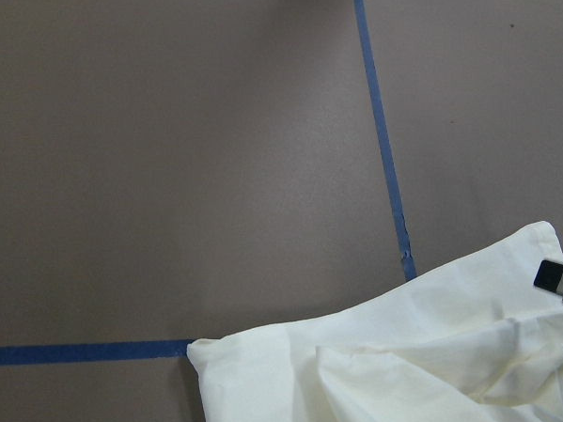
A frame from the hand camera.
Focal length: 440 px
Measured in 3D, the distance from the surface at (245, 303) to the surface at (446, 391) is 14.4 centimeters.
Straight-line distance, the surface at (228, 260) to the surface at (506, 145): 28.4 centimeters.
The actual distance between the surface at (544, 193) and the surface at (365, 138) is close to 17.7 centimeters.
The z-distance from the camera to the surface at (245, 303) is 28.5 centimeters.
Depth comparison of the surface at (365, 138) and the surface at (228, 260): the farther is the surface at (365, 138).
The camera sees the surface at (544, 193) at a depth of 39.3 centimeters.
The depth of the surface at (433, 86) is 40.8 centimeters.
In this image, the depth of the surface at (506, 145) is roughly 40.4 centimeters.
